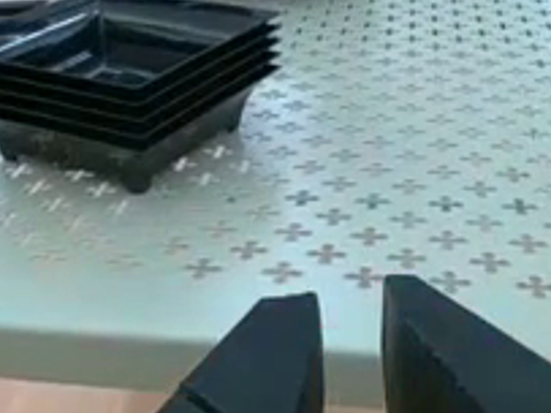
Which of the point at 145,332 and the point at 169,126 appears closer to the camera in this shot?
the point at 145,332

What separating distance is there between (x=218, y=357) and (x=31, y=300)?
0.330 feet

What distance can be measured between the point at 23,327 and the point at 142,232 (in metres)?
0.039

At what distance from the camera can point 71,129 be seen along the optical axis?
0.677ft

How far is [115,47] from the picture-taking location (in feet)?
0.802

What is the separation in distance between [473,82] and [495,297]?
0.125 metres

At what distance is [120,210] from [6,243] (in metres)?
0.027

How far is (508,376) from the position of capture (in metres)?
0.078

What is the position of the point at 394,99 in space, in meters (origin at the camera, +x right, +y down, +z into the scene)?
(0.037, -0.033, 0.271)

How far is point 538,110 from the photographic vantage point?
0.260 m

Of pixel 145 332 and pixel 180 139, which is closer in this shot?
pixel 145 332

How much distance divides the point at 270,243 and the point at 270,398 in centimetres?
11.7

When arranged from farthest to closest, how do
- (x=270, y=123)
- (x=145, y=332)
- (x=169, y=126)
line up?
(x=270, y=123) > (x=169, y=126) > (x=145, y=332)

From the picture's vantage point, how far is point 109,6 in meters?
0.255

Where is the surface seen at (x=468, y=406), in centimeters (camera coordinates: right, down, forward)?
(1.6, 1.6, 7.4)

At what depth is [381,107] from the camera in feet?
0.865

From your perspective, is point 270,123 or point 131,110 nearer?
point 131,110

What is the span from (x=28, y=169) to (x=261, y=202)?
63 mm

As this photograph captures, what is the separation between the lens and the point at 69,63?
23.3cm

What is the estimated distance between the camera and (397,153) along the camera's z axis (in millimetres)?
232

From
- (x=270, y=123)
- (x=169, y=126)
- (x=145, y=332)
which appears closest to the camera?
(x=145, y=332)

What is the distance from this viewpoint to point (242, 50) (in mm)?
229

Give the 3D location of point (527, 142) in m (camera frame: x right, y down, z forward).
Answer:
(0.068, -0.018, 0.239)
